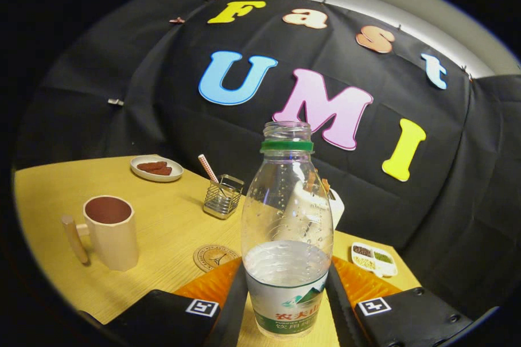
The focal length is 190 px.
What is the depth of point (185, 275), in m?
0.219
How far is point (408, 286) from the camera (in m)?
0.364
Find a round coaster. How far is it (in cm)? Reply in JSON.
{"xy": [213, 255], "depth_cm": 28.2}
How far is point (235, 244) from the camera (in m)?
0.345
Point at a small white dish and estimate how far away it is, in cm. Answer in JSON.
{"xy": [152, 158], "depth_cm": 63.1}
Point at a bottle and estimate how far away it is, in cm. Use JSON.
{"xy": [287, 244], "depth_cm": 9.9}
